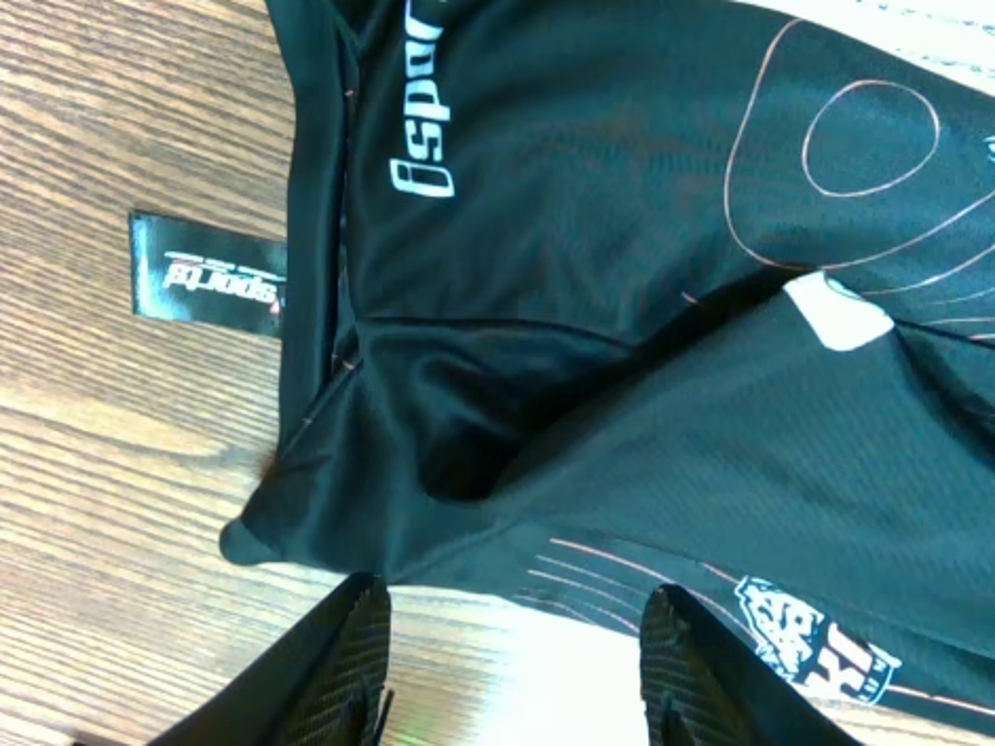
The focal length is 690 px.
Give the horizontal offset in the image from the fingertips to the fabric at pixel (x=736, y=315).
right: 5.4 cm
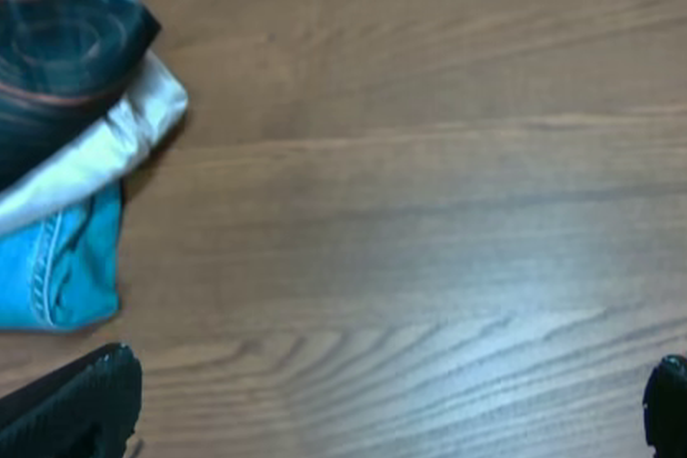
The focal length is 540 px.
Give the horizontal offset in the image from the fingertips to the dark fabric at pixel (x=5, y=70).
left: 24.3 cm
